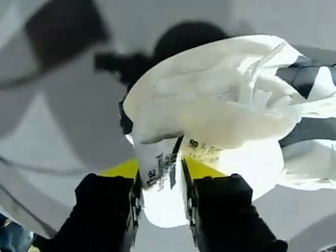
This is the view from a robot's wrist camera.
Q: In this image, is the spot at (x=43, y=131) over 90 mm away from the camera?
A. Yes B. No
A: A.
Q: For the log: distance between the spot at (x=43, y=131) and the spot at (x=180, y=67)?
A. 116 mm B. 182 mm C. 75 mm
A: B.
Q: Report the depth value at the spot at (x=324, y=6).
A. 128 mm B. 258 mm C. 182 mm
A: A.
